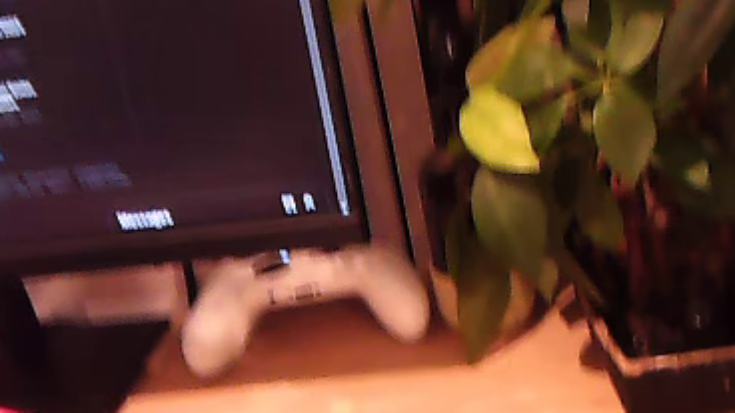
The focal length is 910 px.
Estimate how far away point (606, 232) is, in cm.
46.8
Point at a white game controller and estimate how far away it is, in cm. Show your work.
Location: (246, 286)
Edge pixels: (183, 324), (419, 282)
Size in the image = sqrt((419 - 183)**2 + (324 - 282)**2) = 240 px
True size ~ 15.3 cm
Depth = focal length * true size / size in the image = 910 * 15.3 / 240 = 58.0 cm
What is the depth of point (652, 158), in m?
0.438
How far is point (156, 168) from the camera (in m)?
0.453
